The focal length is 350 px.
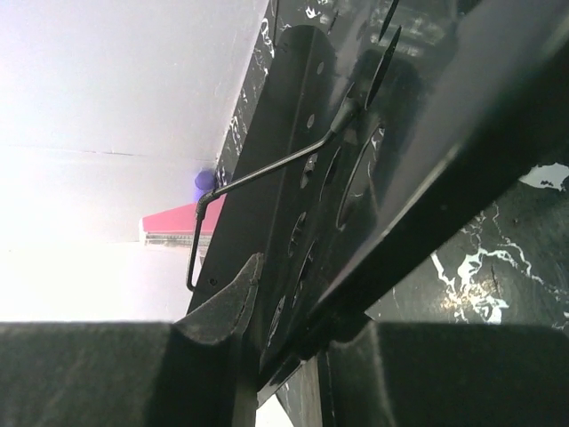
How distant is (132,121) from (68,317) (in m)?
0.590

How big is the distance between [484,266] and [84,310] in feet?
3.349

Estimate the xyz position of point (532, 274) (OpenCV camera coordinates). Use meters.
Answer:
(0.153, 0.035, 0.213)

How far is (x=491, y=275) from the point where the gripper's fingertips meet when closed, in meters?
0.169

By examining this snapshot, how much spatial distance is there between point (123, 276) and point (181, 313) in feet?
0.682

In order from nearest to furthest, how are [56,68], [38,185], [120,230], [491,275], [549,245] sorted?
[549,245] < [491,275] < [56,68] < [38,185] < [120,230]

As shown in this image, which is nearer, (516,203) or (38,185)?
(516,203)

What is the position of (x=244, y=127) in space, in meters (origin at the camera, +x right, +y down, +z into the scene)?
(-0.079, -0.172, 0.672)

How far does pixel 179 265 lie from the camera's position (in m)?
1.113

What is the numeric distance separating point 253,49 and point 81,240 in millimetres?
785

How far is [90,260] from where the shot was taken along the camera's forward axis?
3.374ft

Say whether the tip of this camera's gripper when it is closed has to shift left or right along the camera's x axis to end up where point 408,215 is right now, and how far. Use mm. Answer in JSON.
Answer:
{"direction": "right", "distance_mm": 21}

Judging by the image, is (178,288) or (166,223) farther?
(178,288)

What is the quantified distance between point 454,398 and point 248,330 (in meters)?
0.050

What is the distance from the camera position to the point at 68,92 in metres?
0.608

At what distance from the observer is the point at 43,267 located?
38.39 inches

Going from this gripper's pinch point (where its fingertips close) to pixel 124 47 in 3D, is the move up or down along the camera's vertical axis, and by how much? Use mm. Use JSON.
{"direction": "up", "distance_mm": 297}

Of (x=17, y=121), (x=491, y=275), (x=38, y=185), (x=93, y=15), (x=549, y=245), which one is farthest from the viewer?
(x=38, y=185)

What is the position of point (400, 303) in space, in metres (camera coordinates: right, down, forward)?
(0.106, 0.079, 0.318)

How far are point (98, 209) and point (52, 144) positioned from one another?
256 mm

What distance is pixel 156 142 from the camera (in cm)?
76.3

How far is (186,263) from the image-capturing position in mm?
1122

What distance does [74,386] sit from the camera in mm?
30

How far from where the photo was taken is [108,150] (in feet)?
2.458

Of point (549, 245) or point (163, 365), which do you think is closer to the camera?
point (163, 365)

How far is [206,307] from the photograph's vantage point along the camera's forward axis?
0.290ft

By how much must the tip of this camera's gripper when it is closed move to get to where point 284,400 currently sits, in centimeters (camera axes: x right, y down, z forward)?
(0.1, 27.9, 41.6)
